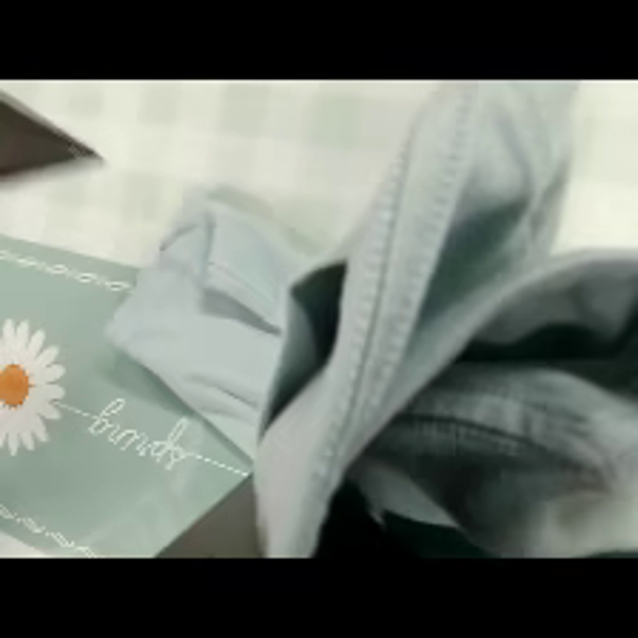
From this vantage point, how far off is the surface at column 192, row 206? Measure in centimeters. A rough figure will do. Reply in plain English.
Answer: Looking through the camera, the surface at column 192, row 206 is about 52 cm away.
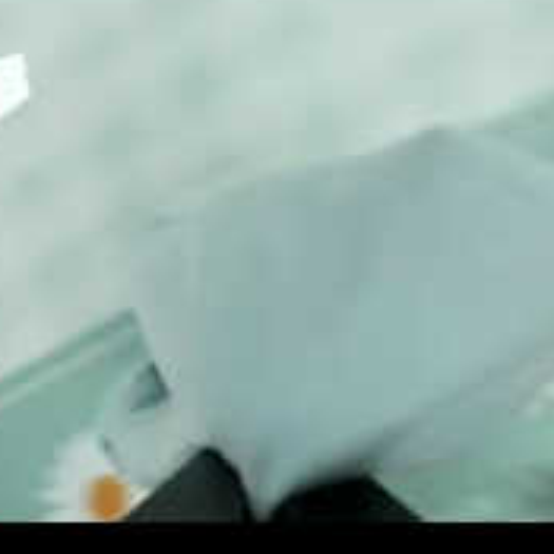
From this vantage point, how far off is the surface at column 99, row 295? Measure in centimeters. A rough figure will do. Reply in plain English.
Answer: Looking through the camera, the surface at column 99, row 295 is about 57 cm away.
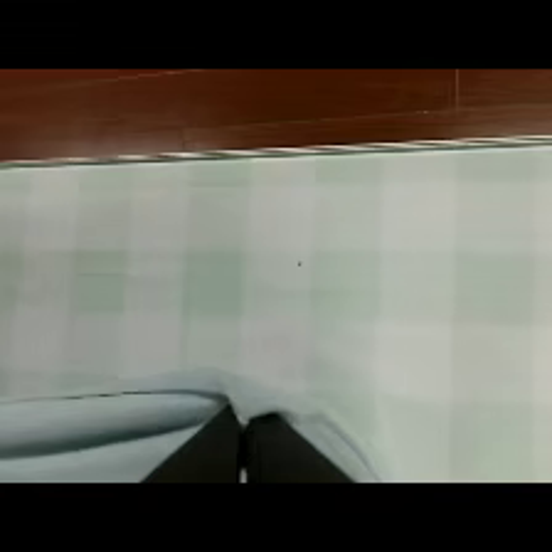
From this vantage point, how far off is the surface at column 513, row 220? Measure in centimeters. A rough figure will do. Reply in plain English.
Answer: Looking through the camera, the surface at column 513, row 220 is about 31 cm away.
